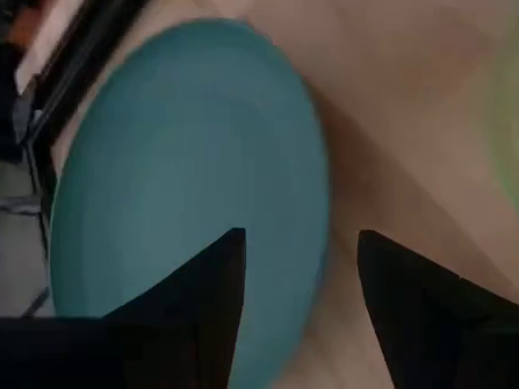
| the large teal plate near column 196, row 161 along-axis offset from the jaw tips (m) | 0.153 |
| gripper lateral delta to the large teal plate near column 196, row 161 (m; positive means right) | -0.065 |
